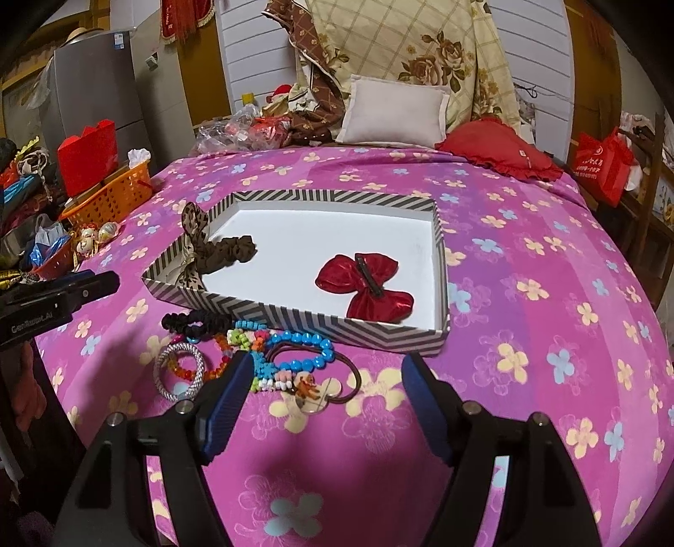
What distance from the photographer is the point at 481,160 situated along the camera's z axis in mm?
544

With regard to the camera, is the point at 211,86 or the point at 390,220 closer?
the point at 390,220

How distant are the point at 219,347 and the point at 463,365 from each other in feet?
0.700

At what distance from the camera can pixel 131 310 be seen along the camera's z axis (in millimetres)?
269

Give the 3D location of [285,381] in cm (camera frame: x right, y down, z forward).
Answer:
(-2.9, 6.9, 17.9)

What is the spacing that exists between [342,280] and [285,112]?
3.441 ft

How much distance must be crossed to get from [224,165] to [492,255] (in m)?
0.779

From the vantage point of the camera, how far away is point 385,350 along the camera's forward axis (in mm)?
201

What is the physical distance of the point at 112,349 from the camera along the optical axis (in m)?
0.223

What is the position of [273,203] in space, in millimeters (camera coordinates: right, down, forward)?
(-84, -136, 396)

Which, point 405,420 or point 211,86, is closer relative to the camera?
point 405,420

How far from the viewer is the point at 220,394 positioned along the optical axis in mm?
80

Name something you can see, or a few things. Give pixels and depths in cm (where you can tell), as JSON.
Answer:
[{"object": "brown hair tie", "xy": [337, 379]}, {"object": "leopard-print bow", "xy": [194, 223], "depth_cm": 29.8}, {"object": "black scrunchie", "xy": [198, 324]}, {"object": "brown scrunchie", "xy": [226, 253], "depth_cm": 30.2}, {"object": "red bow clip", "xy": [365, 284], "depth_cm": 23.6}, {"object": "orange basket", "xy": [110, 198]}]

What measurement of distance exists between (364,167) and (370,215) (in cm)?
23.9

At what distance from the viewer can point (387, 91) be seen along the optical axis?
2.582 feet

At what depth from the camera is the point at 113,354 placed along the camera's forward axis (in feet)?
0.715

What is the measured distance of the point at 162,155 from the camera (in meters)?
1.449

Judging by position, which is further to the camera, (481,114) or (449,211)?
(481,114)
